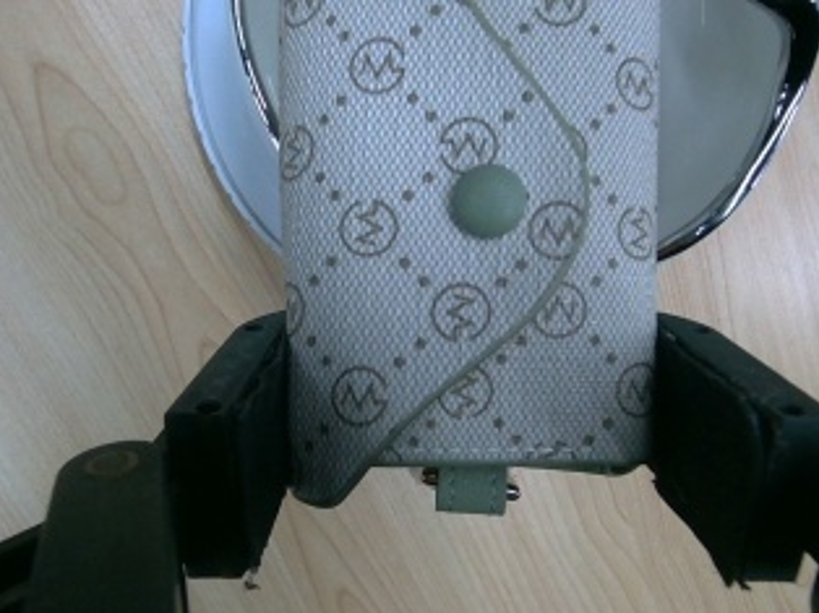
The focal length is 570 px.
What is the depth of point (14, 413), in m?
0.18
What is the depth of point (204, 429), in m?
0.07
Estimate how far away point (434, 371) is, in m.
0.08
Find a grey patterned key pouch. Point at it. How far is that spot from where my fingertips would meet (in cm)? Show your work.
Where the fingertips would meet: at (463, 345), depth ~ 11.2 cm
Grey patterned key pouch: at (468, 147), depth ~ 8.0 cm
Forward = object depth - fingertip depth = 8.0 - 11.2 = -3.2 cm
Right of the fingertips ~ -0.2 cm
Down from the fingertips ~ -3.0 cm
Distance = sqrt(forward**2 + right**2 + down**2) = sqrt((-3.2)**2 + (-0.2)**2 + (-3.0)**2) = 4.4 cm
